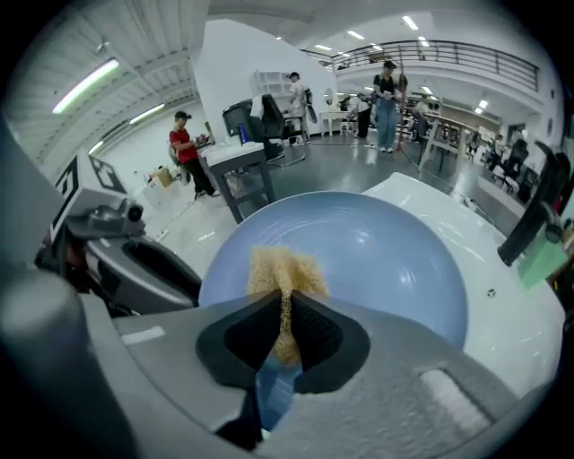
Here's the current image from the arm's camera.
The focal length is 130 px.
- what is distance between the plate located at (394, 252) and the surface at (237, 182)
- roughly 1271 mm
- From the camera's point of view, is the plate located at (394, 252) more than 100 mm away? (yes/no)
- yes
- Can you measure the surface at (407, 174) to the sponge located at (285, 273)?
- roughly 1989 mm
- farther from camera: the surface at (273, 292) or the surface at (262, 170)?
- the surface at (262, 170)
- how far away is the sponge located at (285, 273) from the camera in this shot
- roughly 109 mm
